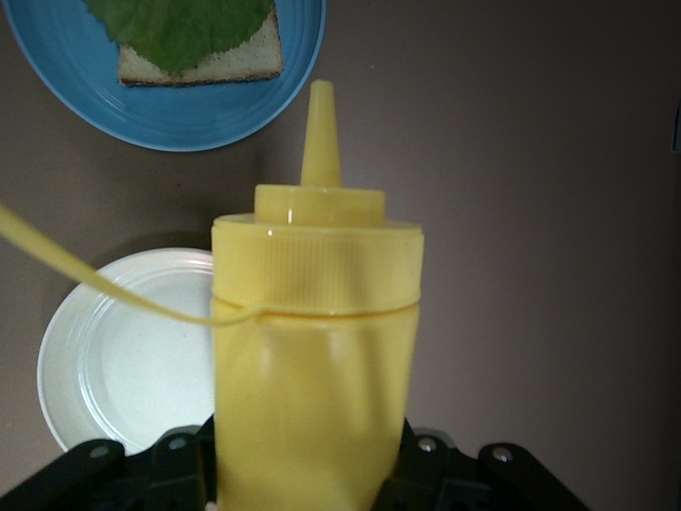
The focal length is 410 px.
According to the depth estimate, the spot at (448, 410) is 0.37 m from the camera.
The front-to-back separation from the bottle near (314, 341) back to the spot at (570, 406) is 0.30 m.
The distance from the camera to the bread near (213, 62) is 0.28 m.
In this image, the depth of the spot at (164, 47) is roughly 0.26 m.
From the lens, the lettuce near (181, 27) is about 0.26 m away.
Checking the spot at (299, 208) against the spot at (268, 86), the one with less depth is the spot at (299, 208).
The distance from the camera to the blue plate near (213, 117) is 0.29 m.
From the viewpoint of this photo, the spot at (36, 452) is 0.32 m away.
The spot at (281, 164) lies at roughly 0.31 m from the camera.
